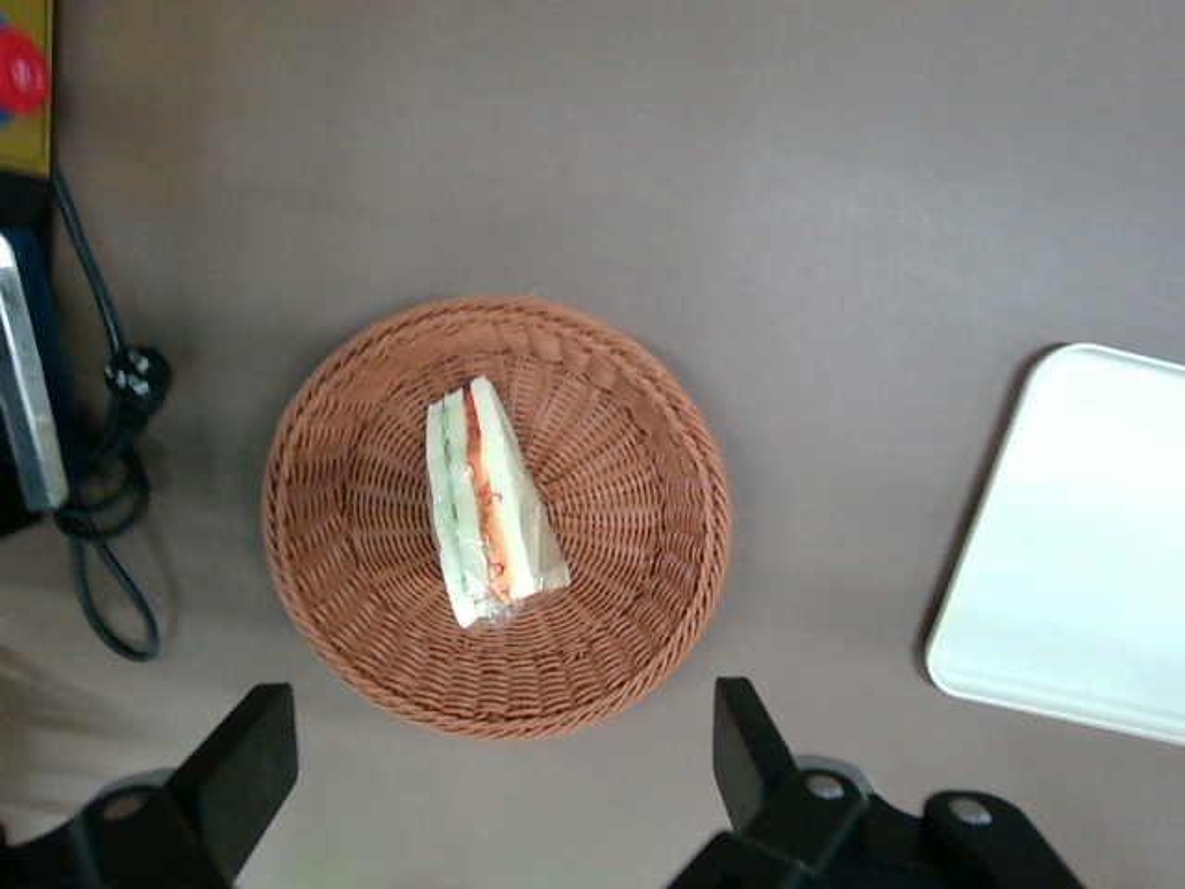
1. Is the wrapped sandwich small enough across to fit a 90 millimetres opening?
yes
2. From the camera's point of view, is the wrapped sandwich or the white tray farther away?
Looks like the white tray.
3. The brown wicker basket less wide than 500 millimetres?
yes
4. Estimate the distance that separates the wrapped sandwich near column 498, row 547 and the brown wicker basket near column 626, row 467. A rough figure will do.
About 122 millimetres.
